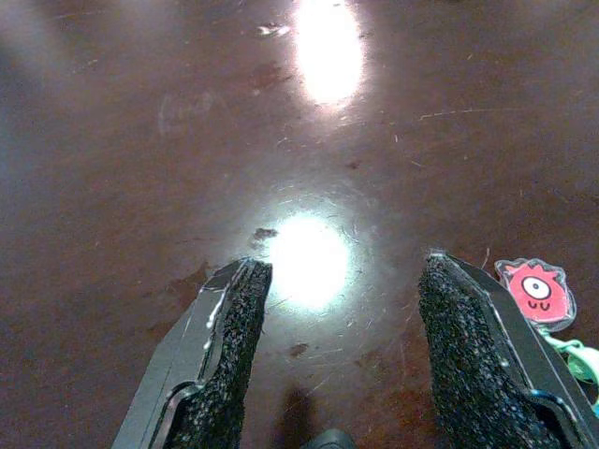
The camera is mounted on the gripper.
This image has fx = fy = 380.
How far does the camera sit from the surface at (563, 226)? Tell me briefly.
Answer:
Approximately 6.7in.
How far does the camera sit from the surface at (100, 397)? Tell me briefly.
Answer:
Approximately 5.9in.
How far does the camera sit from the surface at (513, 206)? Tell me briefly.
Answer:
Approximately 7.0in.
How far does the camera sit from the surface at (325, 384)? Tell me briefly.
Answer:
Approximately 5.7in.
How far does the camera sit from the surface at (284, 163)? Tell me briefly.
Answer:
Approximately 8.2in.
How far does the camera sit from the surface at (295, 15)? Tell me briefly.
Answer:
Approximately 11.9in.
